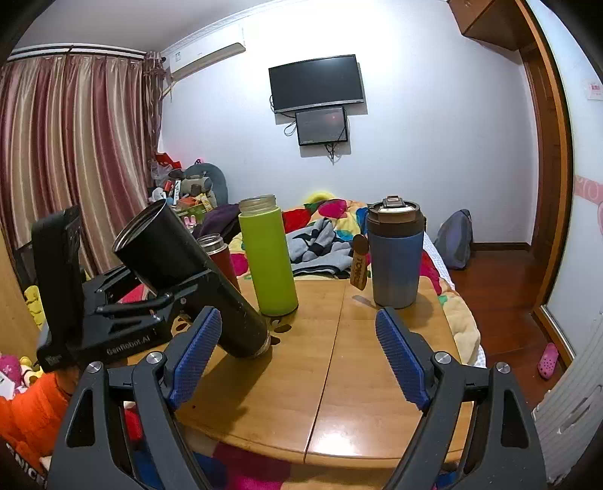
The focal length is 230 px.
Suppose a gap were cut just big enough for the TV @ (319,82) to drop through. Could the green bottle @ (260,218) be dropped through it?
yes
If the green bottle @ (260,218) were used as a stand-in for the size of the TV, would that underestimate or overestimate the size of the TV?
underestimate
